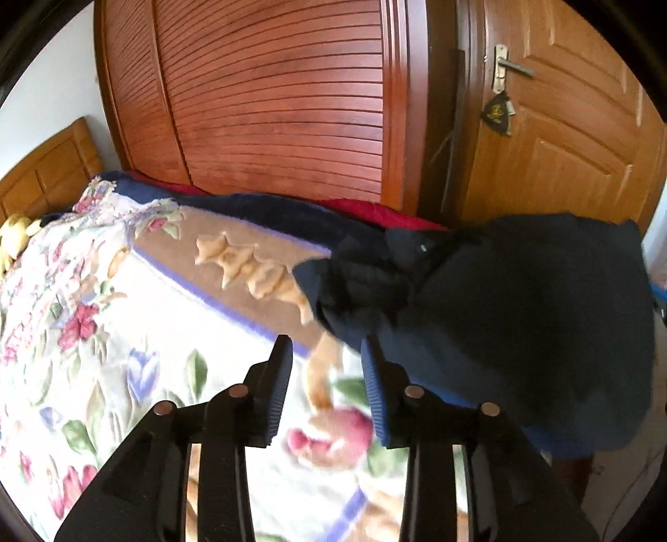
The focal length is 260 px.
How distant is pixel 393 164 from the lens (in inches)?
17.16

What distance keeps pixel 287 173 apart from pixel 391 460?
1.977 feet

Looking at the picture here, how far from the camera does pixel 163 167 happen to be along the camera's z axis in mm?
834

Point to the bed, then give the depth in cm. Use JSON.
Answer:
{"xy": [124, 333], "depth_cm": 36.1}

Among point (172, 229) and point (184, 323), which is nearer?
point (184, 323)

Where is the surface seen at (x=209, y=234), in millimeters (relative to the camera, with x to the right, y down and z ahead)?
(-226, -91, 454)

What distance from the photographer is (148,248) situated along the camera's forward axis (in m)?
0.461

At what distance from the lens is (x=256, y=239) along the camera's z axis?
1.438 ft

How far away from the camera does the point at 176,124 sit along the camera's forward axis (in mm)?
647

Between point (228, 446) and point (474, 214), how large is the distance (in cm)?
114.0

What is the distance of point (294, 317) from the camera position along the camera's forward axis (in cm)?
35.5

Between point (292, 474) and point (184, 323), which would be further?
point (184, 323)

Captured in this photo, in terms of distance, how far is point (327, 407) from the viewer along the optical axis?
27.8 cm

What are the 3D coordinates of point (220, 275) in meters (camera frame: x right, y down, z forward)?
(-0.179, -0.009, 0.407)

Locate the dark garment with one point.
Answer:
(520,316)

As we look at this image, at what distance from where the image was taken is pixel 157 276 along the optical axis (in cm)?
42.5

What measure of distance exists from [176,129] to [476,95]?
105.6 cm

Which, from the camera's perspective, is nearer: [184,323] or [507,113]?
[184,323]

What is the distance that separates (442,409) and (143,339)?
0.461 meters
